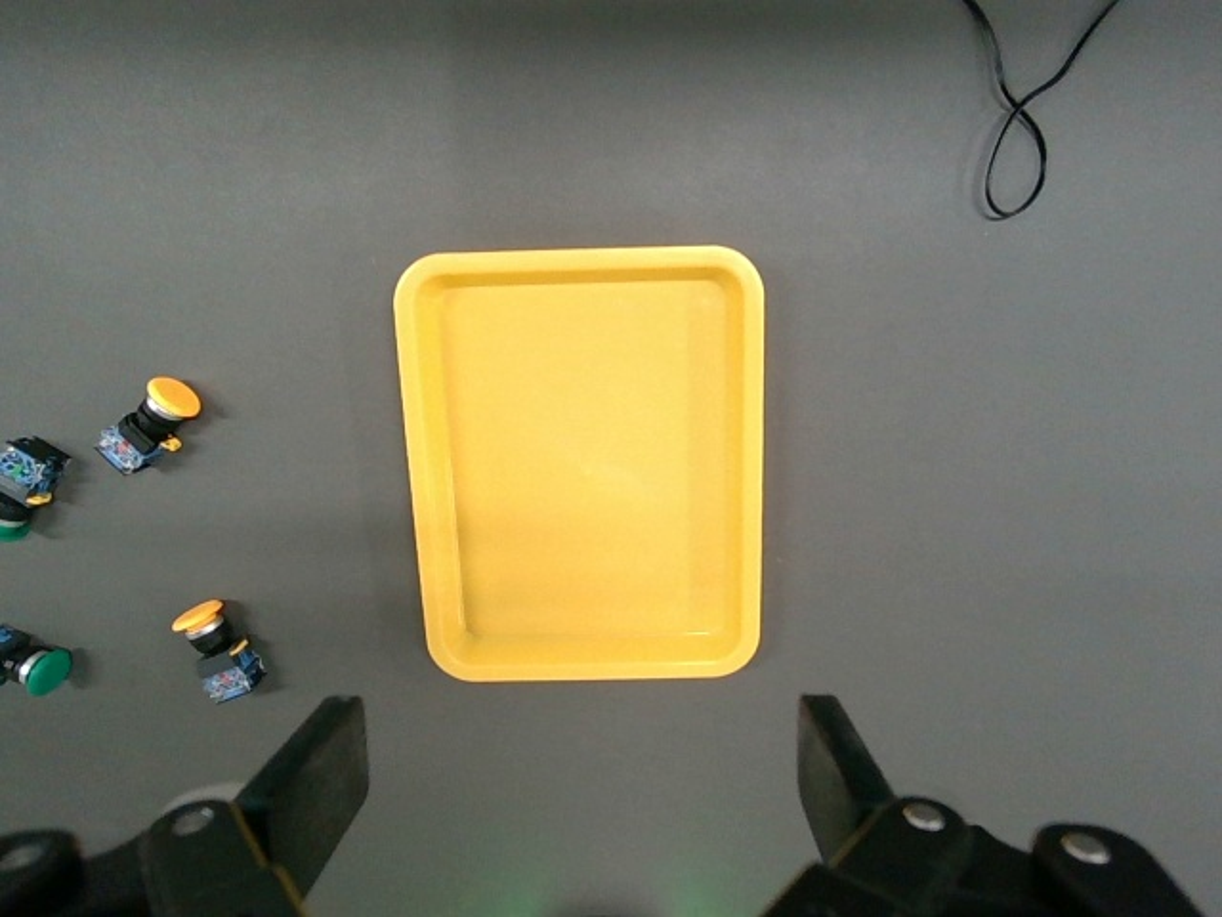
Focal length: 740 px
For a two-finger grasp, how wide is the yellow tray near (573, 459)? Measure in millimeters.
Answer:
267
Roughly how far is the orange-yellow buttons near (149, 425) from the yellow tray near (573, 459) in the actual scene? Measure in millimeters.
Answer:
327
